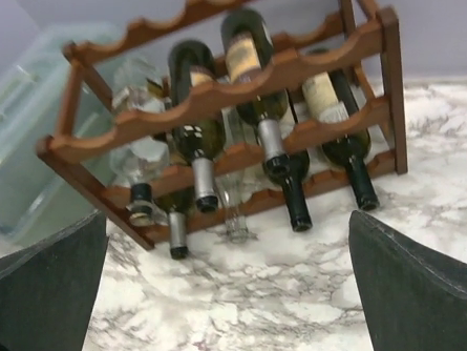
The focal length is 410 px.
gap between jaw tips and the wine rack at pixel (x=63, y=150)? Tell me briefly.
The distance from the fingertips to the wine rack at pixel (x=63, y=150) is 39.5 centimeters.
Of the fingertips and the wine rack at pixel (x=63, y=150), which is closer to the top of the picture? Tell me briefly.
The wine rack at pixel (x=63, y=150) is closer to the top edge than the fingertips.
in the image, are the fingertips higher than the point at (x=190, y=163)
No.
